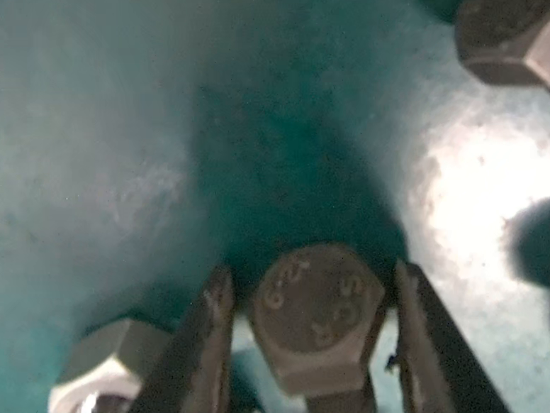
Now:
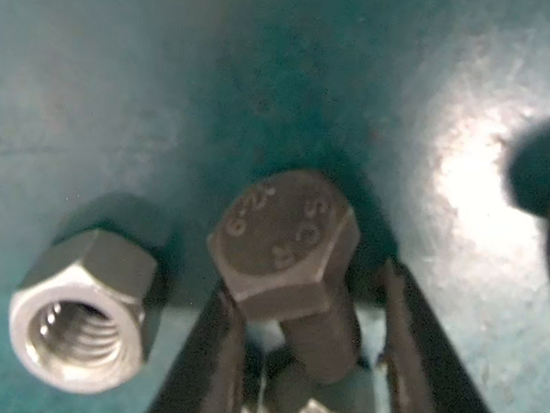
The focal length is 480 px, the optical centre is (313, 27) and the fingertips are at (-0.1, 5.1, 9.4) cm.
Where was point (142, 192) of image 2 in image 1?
[168, 281]
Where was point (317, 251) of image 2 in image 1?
[355, 332]
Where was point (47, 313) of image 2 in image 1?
[85, 406]
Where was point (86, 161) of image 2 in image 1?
[117, 254]
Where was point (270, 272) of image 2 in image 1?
[311, 350]
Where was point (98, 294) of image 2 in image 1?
[130, 384]
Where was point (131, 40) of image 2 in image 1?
[160, 141]
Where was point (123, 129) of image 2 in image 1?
[152, 223]
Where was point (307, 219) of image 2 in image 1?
[343, 298]
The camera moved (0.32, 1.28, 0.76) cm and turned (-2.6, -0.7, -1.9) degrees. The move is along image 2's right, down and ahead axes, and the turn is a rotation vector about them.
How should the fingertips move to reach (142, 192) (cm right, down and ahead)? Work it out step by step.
In image 1: (168, 281)
Lens distortion: small, but non-square pixels can throw off triangulation
Estimated depth: about 9.0 cm
Right of the camera: about -3.2 cm
Down from the camera: about 2.9 cm
From the fingertips = (right, down, depth) - fingertips = (-3.2, 2.9, 9.0) - (-0.1, 5.1, 9.4) = (-3.1, -2.2, -0.4) cm
Between the fingers? no
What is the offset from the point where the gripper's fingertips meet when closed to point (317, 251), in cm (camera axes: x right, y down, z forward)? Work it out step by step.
In image 1: (355, 332)
Lens distortion: small, but non-square pixels can throw off triangulation
Estimated depth: about 7.5 cm
Right of the camera: about 0.1 cm
Down from the camera: about 3.3 cm
From the fingertips = (right, down, depth) - fingertips = (0.1, 3.3, 7.5) - (-0.1, 5.1, 9.4) = (0.2, -1.8, -1.9) cm
Between the fingers? no
